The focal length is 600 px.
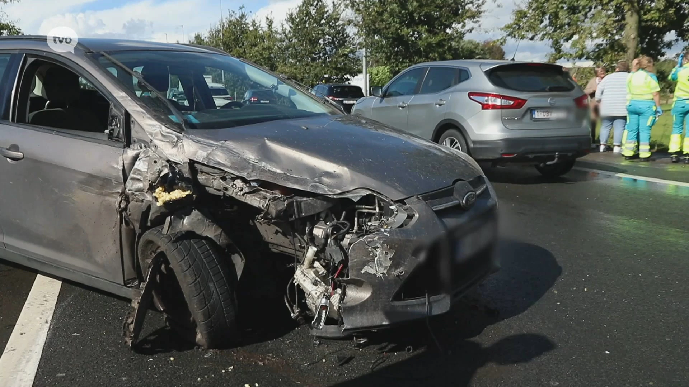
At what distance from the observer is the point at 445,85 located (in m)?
8.84

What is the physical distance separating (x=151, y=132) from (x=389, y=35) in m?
18.2

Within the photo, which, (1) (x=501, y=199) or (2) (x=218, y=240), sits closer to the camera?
(2) (x=218, y=240)

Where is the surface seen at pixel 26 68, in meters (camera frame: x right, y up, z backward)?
(-2.16, 0.85, -4.04)

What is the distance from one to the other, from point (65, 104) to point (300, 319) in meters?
2.31

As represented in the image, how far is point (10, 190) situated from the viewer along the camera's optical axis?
12.5 feet

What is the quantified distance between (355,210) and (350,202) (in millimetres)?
51

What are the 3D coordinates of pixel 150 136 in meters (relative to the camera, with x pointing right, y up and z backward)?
(-1.07, 0.31, -3.29)

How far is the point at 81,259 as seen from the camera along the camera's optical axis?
360cm

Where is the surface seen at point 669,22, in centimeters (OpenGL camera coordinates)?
(874, 460, -1599)

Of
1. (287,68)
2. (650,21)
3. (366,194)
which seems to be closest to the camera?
(366,194)

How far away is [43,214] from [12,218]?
1.18ft

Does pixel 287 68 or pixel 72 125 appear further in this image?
pixel 287 68

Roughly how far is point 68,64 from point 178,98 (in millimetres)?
716

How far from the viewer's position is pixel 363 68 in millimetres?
25594

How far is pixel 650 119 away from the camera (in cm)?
1041

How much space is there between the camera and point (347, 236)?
299cm

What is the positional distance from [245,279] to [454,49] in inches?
790

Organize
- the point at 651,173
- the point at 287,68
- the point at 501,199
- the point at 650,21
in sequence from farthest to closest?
the point at 287,68
the point at 650,21
the point at 651,173
the point at 501,199

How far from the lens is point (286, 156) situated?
3.15 metres

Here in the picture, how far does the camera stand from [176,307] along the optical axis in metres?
3.44

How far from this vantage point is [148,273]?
3154 millimetres
